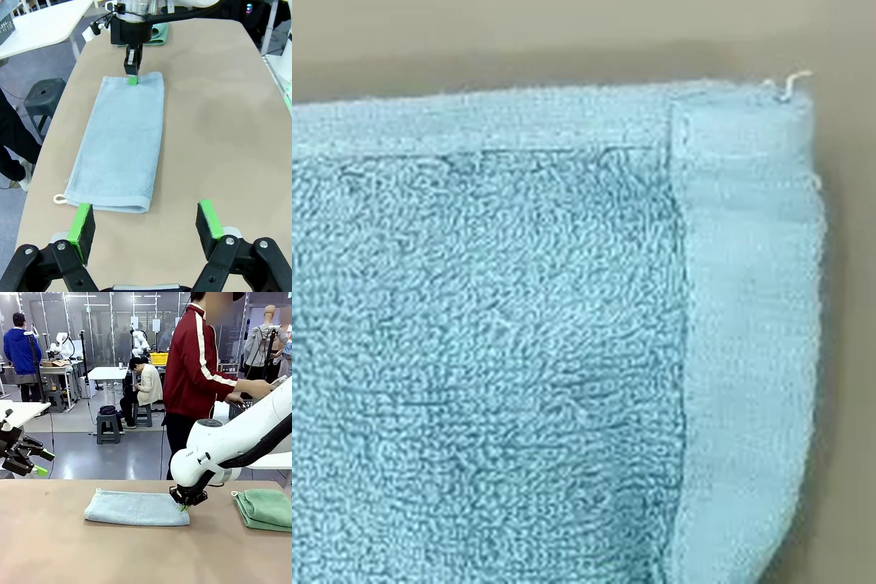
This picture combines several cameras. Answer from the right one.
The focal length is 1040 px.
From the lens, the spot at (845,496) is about 15 centimetres away.
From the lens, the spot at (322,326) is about 14 centimetres away.
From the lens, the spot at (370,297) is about 14 centimetres away.
